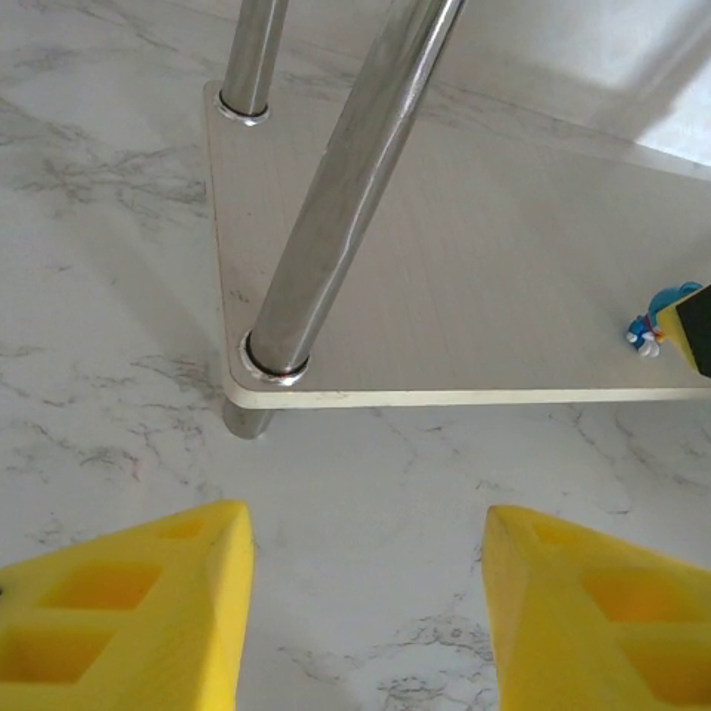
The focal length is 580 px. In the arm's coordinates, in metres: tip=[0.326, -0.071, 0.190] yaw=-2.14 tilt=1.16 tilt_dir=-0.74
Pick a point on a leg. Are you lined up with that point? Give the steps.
Leg: at (243, 97)
Where the gripper would land if it went straight down: (207, 661)
Gap right in the picture ≈ -0.038 m, ignoring height (the point only appears right of the landing spot because of the viewpoint)
Gap up in the picture ≈ 0.251 m
Picture right, in the arm's axes = (cos(yaw), sin(yaw)) = (cos(-2.14), sin(-2.14)) = (-0.539, -0.842)
Picture up, in the arm's axes = (-sin(yaw), cos(yaw)) = (0.842, -0.539)
Move = gap right · picture right + gap up · picture up = -0.038 · (-0.539, -0.842) + 0.251 · (0.842, -0.539) = (0.232, -0.103) m
Target = tip + move = (0.326, -0.071) + (0.232, -0.103) = (0.558, -0.174) m
Distance to move = √(0.232² + (-0.103)²) = 0.254 m
Lined up (within 0.02 m)? 0.254 ≥ 0.02, so no
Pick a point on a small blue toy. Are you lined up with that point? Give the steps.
Small blue toy: at (645, 336)
Where the gripper would land if it went straight down: (207, 661)
Gap right in the picture ≈ 0.207 m
Gap up in the picture ≈ 0.169 m
Picture right, in the arm's axes = (cos(yaw), sin(yaw)) = (cos(-2.14), sin(-2.14)) = (-0.539, -0.842)
Picture up, in the arm's axes = (-sin(yaw), cos(yaw)) = (0.842, -0.539)
Move = gap right · picture right + gap up · picture up = 0.207 · (-0.539, -0.842) + 0.169 · (0.842, -0.539) = (0.031, -0.265) m
Target = tip + move = (0.326, -0.071) + (0.031, -0.265) = (0.357, -0.336) m
Distance to move = √(0.031² + (-0.265)²) = 0.267 m
Lined up (within 0.02 m)? 0.267 ≥ 0.02, so no
